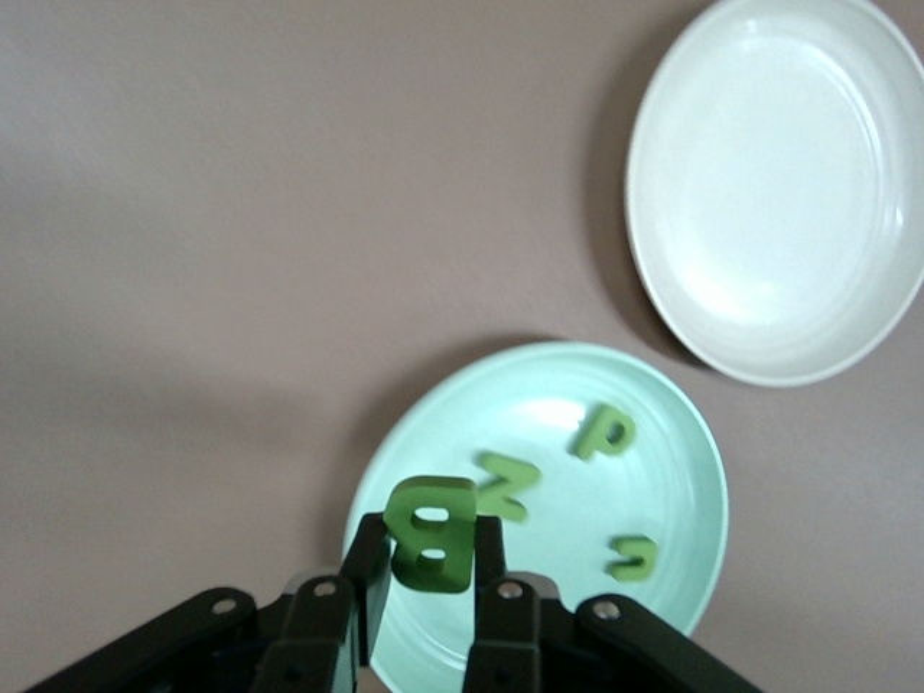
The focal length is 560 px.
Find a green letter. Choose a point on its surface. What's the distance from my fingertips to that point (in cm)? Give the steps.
Where the fingertips would meet: at (431, 564), depth ≈ 16.4 cm
Green letter: at (430, 562), depth ≈ 14.6 cm
Forward = object depth − fingertip depth = 14.6 − 16.4 = -1.8 cm
Right of the fingertips ≈ 0.1 cm
Down from the fingertips ≈ -0.7 cm
Straight-line distance = √(forward² + right² + down²) = √((-1.8)² + 0.1² + (-0.7)²) = 1.9 cm
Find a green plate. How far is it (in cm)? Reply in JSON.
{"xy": [524, 403], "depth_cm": 27.5}
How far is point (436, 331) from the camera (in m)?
0.266
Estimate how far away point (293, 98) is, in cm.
23.6
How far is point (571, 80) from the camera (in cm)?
26.8
